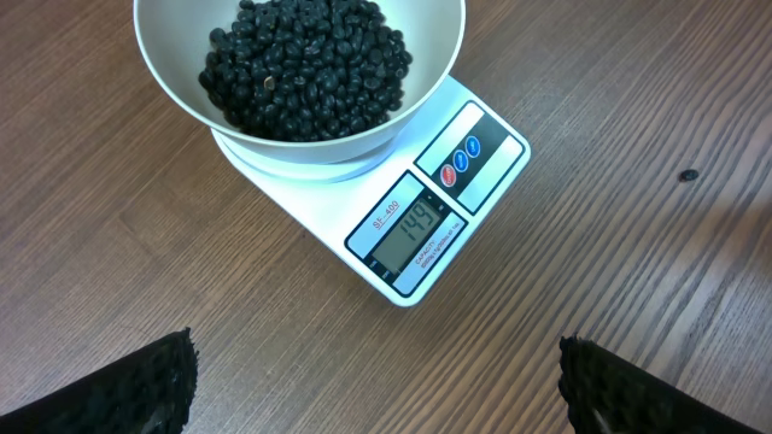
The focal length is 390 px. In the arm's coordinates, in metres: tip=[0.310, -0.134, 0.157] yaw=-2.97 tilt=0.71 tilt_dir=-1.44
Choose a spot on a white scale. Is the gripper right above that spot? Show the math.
White scale: at (395, 205)
Spot straight below the gripper: (375, 333)
Error right in the picture ~ 0.011 m
Error up in the picture ~ 0.083 m
Picture right, in the arm's axes = (cos(yaw), sin(yaw)) = (cos(-2.97), sin(-2.97)) = (-0.985, -0.171)
Picture up, in the arm's axes = (-sin(yaw), cos(yaw)) = (0.171, -0.985)
Move = error right * picture right + error up * picture up = 0.011 * (-0.985, -0.171) + 0.083 * (0.171, -0.985) = (0.003, -0.084) m
Goal = tip + move = (0.310, -0.134) + (0.003, -0.084) = (0.313, -0.218) m
Distance to move = sqrt(0.003**2 + (-0.084)**2) = 0.084 m
Lined up (within 0.02 m)? 0.084 >= 0.02, so no
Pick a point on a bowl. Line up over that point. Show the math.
Bowl: at (175, 23)
Spot straight below the gripper: (375, 333)
Error right in the picture ~ -0.115 m
Error up in the picture ~ 0.167 m
Picture right, in the arm's axes = (cos(yaw), sin(yaw)) = (cos(-2.97), sin(-2.97)) = (-0.985, -0.171)
Picture up, in the arm's axes = (-sin(yaw), cos(yaw)) = (0.171, -0.985)
Move = error right * picture right + error up * picture up = -0.115 * (-0.985, -0.171) + 0.167 * (0.171, -0.985) = (0.142, -0.145) m
Goal = tip + move = (0.310, -0.134) + (0.142, -0.145) = (0.452, -0.279) m
Distance to move = sqrt(0.142**2 + (-0.145)**2) = 0.203 m
Lined up before the move (within 0.02 m)? 0.203 >= 0.02, so no
